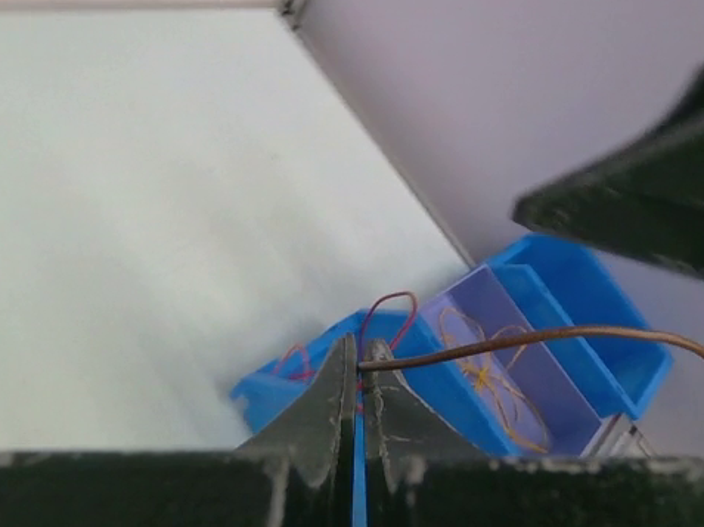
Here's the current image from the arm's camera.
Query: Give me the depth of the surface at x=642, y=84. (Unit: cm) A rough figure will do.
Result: 65
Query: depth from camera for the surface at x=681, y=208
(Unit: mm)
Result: 201
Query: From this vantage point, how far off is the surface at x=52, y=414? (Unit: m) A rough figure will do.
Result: 0.43
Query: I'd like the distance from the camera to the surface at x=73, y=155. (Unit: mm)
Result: 552
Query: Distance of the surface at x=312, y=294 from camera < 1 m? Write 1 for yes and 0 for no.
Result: 1
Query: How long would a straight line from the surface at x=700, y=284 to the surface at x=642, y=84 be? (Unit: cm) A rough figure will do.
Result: 24
